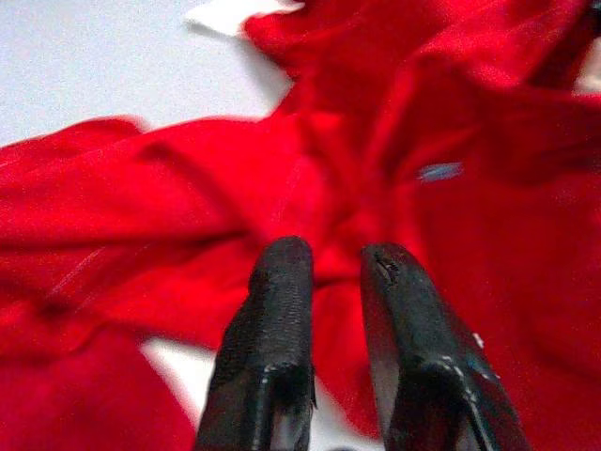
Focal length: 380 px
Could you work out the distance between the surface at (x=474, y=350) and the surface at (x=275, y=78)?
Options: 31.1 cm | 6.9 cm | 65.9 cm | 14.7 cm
31.1 cm
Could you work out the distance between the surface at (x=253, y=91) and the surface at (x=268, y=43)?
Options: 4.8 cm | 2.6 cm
4.8 cm
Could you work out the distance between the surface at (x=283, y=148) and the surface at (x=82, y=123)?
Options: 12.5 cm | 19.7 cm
12.5 cm
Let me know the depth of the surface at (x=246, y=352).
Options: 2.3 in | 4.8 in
2.3 in
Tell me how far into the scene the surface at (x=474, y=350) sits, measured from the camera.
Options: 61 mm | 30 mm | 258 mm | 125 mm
61 mm
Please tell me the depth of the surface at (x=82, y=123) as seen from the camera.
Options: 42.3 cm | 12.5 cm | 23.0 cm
23.0 cm
